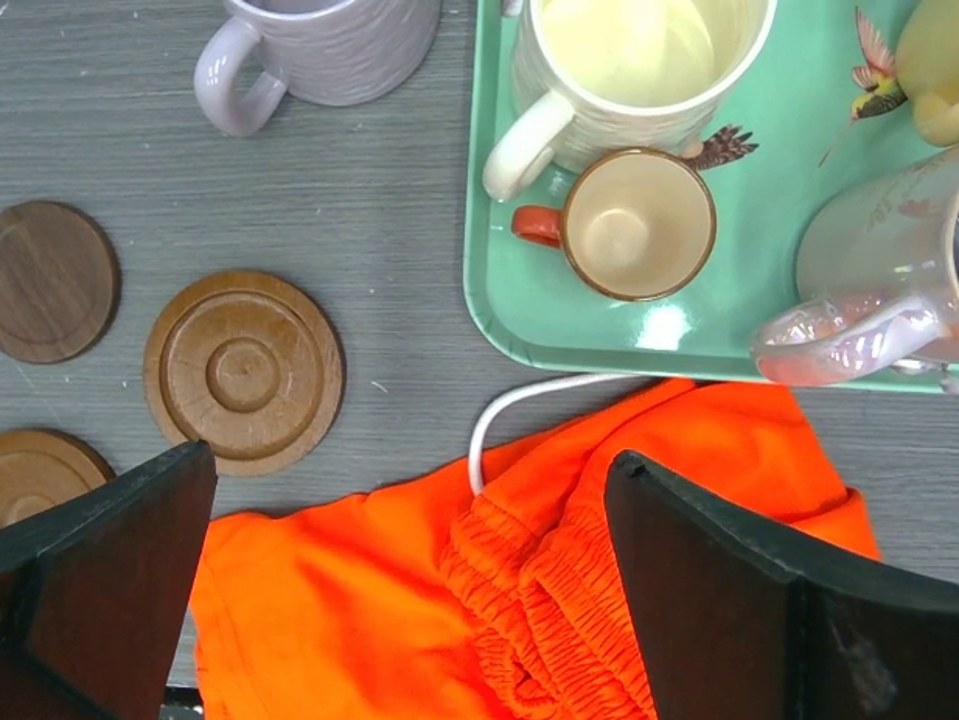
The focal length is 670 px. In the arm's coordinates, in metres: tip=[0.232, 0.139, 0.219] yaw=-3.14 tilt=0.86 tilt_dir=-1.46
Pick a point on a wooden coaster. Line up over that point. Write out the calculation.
Wooden coaster: pixel (241, 353)
Spot straight below the gripper: (459, 408)
Offset right in the image ≈ -0.116 m
Offset up in the image ≈ 0.029 m
Image right, in the arm's axes = (cos(yaw), sin(yaw)) = (cos(-3.14), sin(-3.14)) = (-1.000, -0.002)
Image up, in the arm's axes = (-sin(yaw), cos(yaw)) = (0.002, -1.000)
Move = offset right × image right + offset up × image up = -0.116 × (-1.000, -0.002) + 0.029 × (0.002, -1.000) = (0.116, -0.029) m
New position = tip + move = (0.232, 0.139) + (0.116, -0.029) = (0.348, 0.110) m
Distance to move = √(0.116² + (-0.029)²) = 0.120 m
Lined up to begin with (within 0.02 m)? 0.120 ≥ 0.02, so no
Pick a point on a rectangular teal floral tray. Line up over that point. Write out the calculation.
Rectangular teal floral tray: pixel (566, 330)
Spot straight below the gripper: (459, 408)
Offset right in the image ≈ 0.055 m
Offset up in the image ≈ 0.041 m
Image right, in the arm's axes = (cos(yaw), sin(yaw)) = (cos(-3.14), sin(-3.14)) = (-1.000, -0.002)
Image up, in the arm's axes = (-sin(yaw), cos(yaw)) = (0.002, -1.000)
Move = offset right × image right + offset up × image up = 0.055 × (-1.000, -0.002) + 0.041 × (0.002, -1.000) = (-0.055, -0.041) m
New position = tip + move = (0.232, 0.139) + (-0.055, -0.041) = (0.177, 0.098) m
Distance to move = √((-0.055)² + (-0.041)²) = 0.069 m
Lined up to begin with (within 0.02 m)? 0.069 ≥ 0.02, so no
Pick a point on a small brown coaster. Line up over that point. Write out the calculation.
Small brown coaster: pixel (27, 470)
Spot straight below the gripper: (459, 408)
Offset right in the image ≈ -0.240 m
Offset up in the image ≈ -0.036 m
Image right, in the arm's axes = (cos(yaw), sin(yaw)) = (cos(-3.14), sin(-3.14)) = (-1.000, -0.002)
Image up, in the arm's axes = (-sin(yaw), cos(yaw)) = (0.002, -1.000)
Move = offset right × image right + offset up × image up = -0.240 × (-1.000, -0.002) + (-0.036) × (0.002, -1.000) = (0.240, 0.036) m
New position = tip + move = (0.232, 0.139) + (0.240, 0.036) = (0.472, 0.175) m
Distance to move = √(0.240² + 0.036²) = 0.243 m
Lined up to begin with (within 0.02 m)? 0.243 ≥ 0.02, so no
